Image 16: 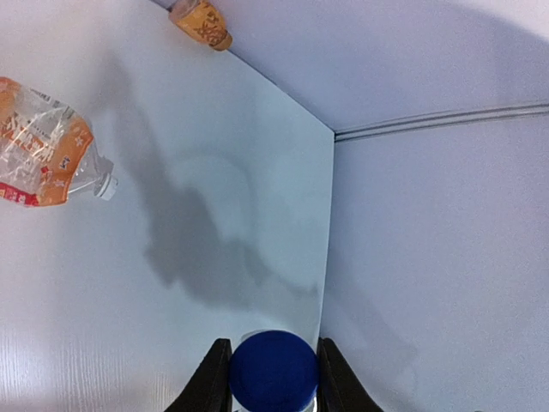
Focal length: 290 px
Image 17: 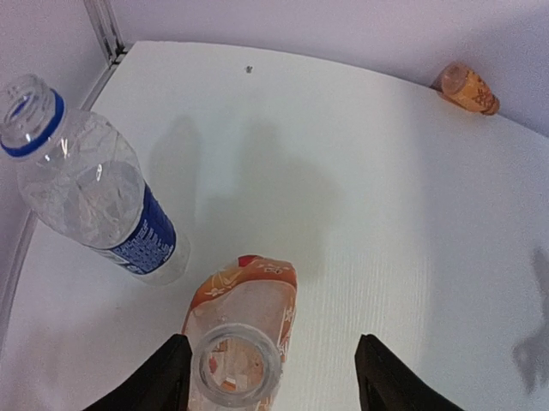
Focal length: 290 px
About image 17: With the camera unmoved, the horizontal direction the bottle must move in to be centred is right.
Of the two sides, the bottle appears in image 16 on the left.
